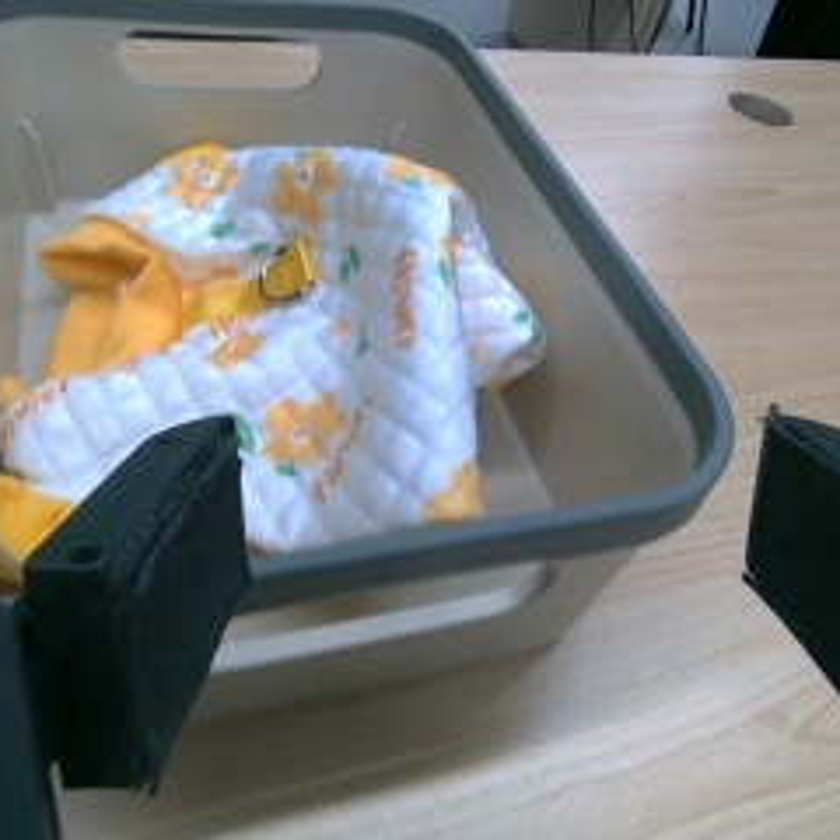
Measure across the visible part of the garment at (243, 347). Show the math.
Physical span: about 16.0 cm
Edge pixels: (51, 368), (535, 316)
Span in pixels = sqrt((535 - 51)^2 + (368 - 316)^2) = 487 px
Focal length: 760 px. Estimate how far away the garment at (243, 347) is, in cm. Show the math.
Depth = focal length * physical span / span in pixels = 760 * 16.0 / 487 = 25.0 cm
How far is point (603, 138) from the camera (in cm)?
47.2
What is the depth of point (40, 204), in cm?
32.4
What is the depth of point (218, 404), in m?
0.222
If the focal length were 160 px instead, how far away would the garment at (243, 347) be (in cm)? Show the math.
Depth = focal length * physical span / span in pixels = 160 * 16.0 / 487 = 5.3 cm
